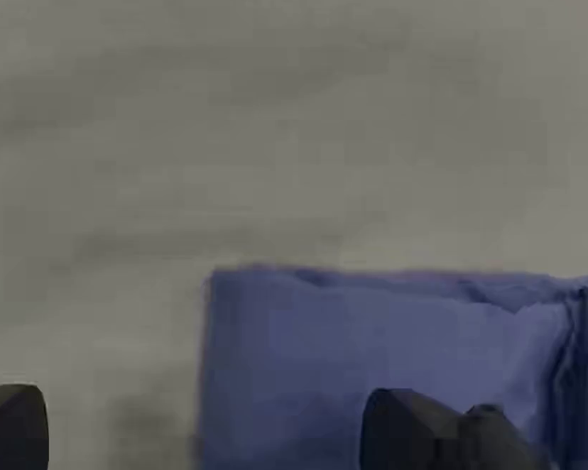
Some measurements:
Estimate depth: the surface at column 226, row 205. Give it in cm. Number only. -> 16.1
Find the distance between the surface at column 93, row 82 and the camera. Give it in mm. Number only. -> 154
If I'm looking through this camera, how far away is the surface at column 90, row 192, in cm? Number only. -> 14.3
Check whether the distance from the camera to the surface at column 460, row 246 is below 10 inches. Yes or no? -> Yes
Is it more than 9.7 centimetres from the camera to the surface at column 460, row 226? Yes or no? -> Yes
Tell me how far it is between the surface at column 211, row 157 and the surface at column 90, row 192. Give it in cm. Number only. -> 5.2
